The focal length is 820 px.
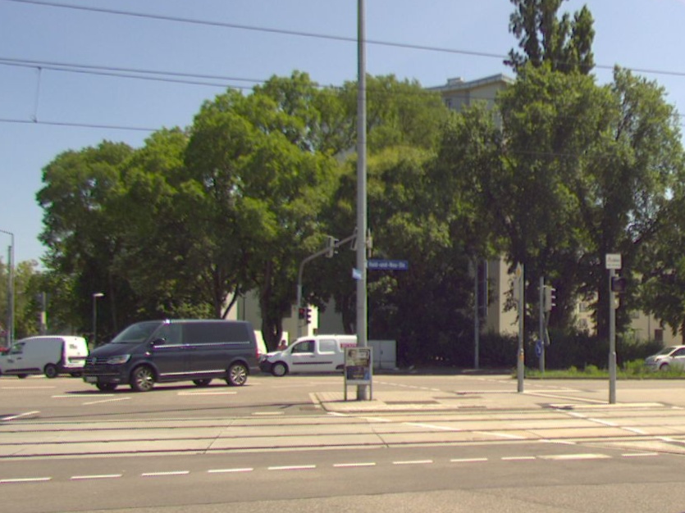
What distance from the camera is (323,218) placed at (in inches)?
1714

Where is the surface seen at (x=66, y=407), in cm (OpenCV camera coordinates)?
(-614, 339, 2001)

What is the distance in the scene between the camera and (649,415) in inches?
638

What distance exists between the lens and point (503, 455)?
1038 centimetres

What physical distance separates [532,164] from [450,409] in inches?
960

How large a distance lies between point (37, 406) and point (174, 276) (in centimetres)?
4009

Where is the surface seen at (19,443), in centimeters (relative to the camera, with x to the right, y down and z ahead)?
(-485, 283, 1355)

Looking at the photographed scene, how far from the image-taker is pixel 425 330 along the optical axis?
43.2 m

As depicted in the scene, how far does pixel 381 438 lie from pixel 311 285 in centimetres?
3537

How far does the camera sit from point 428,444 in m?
12.1

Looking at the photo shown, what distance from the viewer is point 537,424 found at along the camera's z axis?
1497cm

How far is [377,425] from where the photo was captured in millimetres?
15298

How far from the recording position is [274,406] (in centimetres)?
1930

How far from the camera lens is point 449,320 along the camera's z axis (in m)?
43.5

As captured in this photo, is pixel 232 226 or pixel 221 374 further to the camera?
pixel 232 226

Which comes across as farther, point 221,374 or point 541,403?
point 221,374

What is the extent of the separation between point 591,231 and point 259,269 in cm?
2109

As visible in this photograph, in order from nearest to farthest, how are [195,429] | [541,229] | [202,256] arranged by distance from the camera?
[195,429], [541,229], [202,256]

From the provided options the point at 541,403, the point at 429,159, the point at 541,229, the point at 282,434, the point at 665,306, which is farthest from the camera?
the point at 665,306

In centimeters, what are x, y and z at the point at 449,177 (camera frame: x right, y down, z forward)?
(538, -388, 4122)

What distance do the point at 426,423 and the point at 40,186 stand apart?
75.4 metres

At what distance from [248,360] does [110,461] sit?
1435 centimetres

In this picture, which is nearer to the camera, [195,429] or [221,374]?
[195,429]
